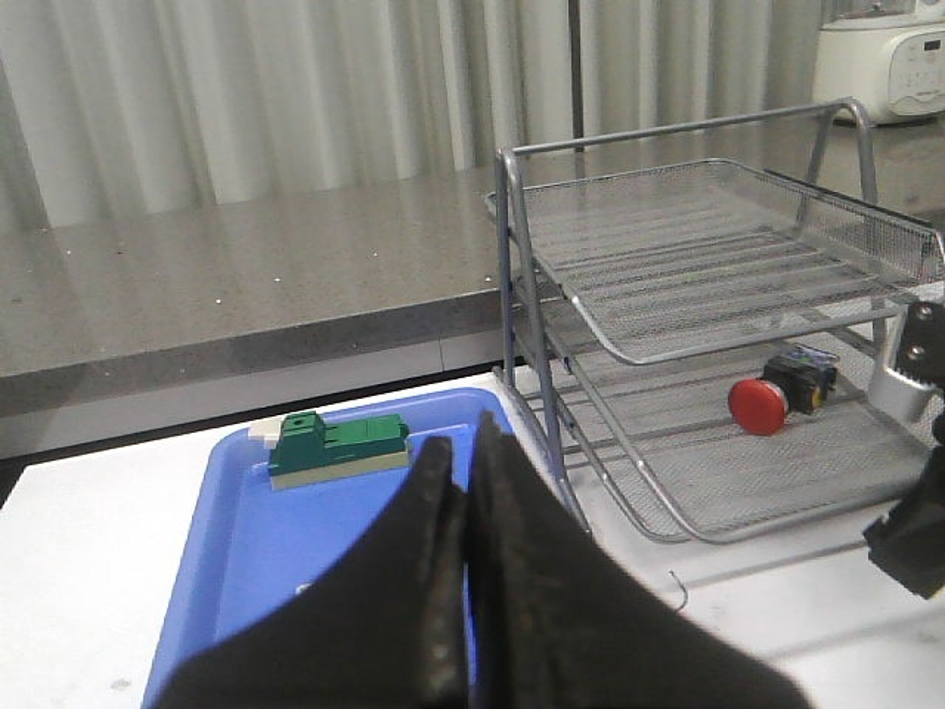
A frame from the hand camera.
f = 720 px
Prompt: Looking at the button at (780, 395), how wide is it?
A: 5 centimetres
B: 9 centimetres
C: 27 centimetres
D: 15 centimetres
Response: A

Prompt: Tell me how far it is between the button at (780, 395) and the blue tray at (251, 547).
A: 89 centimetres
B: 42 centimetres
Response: B

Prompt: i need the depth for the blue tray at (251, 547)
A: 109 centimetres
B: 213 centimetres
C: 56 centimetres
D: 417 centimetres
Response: C

